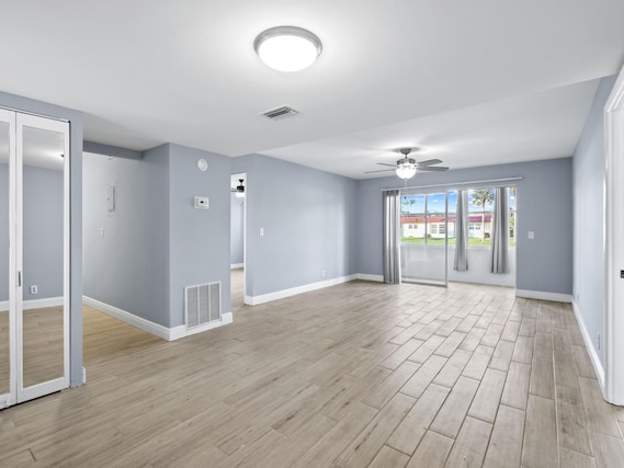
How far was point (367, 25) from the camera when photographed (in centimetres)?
161

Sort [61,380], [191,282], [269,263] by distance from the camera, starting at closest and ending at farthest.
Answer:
1. [61,380]
2. [191,282]
3. [269,263]

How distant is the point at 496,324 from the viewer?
4.37 metres

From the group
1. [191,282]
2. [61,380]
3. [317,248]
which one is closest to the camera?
[61,380]

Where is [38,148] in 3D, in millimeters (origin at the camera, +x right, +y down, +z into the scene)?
(-2160, -674, 2413)

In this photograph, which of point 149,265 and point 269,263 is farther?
point 269,263

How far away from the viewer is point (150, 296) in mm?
3967

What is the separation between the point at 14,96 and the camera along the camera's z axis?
229 centimetres

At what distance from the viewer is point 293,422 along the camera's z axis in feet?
7.00

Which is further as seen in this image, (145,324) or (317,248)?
(317,248)

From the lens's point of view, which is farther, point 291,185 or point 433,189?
point 433,189

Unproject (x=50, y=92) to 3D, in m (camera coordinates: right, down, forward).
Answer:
(-1.95, -1.05, 2.29)

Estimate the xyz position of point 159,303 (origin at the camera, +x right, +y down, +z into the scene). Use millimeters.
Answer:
(-1891, 855, 3839)

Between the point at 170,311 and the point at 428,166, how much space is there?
4.55m

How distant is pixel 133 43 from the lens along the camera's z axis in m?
1.71

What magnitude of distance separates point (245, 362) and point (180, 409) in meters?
0.88

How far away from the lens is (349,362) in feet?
10.2

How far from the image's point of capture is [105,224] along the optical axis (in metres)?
4.60

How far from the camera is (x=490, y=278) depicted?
25.0 ft

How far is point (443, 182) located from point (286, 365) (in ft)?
17.9

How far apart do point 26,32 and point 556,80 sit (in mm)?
3253

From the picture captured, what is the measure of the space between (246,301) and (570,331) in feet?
15.0

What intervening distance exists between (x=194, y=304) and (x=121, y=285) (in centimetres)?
132
